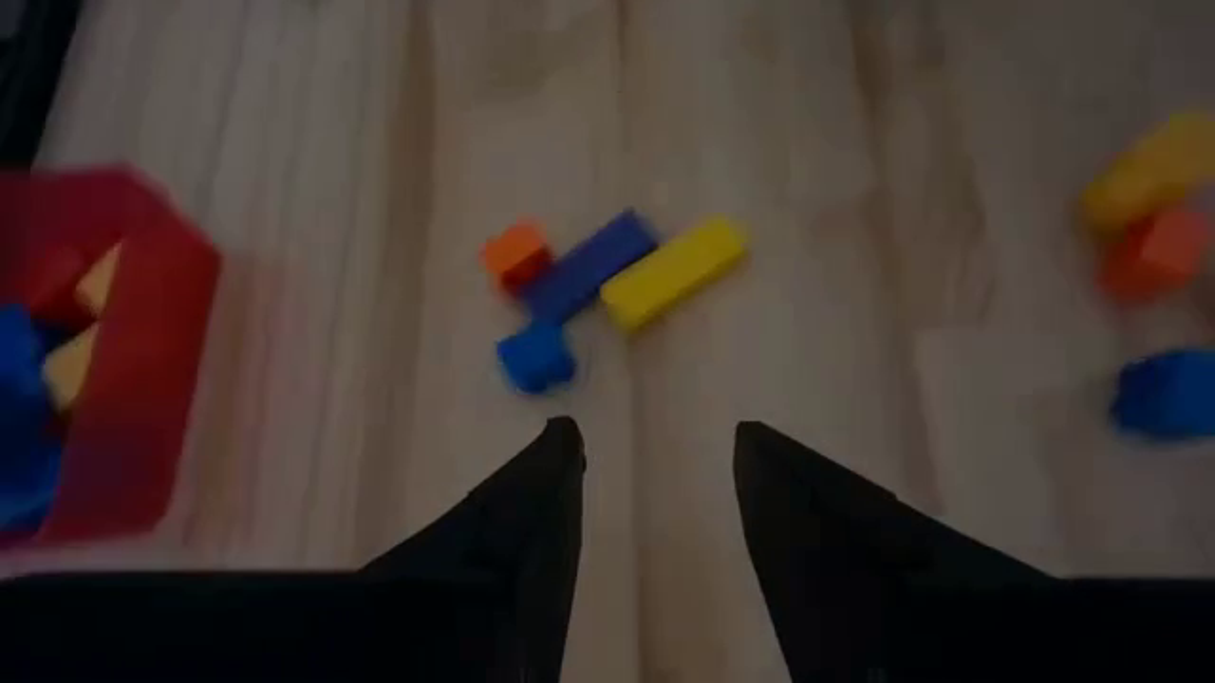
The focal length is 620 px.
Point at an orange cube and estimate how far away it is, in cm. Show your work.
Location: (1153, 262)
Edges: (1139, 224), (1173, 292)
Apparent size = sqrt((1173 - 1139)^2 + (292 - 224)^2) = 76 px
True size: about 3.4 cm
Depth = focal length * true size / apparent size = 620 * 3.4 / 76 = 27.7 cm
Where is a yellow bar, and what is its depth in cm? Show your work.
Location: (707, 249)
Edges: (609, 313), (738, 229)
Apparent size = sqrt((738 - 609)^2 + (313 - 229)^2) = 154 px
True size: about 7.8 cm
Depth = focal length * true size / apparent size = 620 * 7.8 / 154 = 31.4 cm
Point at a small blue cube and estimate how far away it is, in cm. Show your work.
Location: (534, 351)
Edges: (505, 372), (566, 345)
Apparent size = sqrt((566 - 505)^2 + (372 - 345)^2) = 67 px
True size: about 3.1 cm
Depth = focal length * true size / apparent size = 620 * 3.1 / 67 = 28.7 cm
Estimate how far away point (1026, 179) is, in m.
0.316
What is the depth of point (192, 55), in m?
0.412
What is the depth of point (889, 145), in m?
0.331
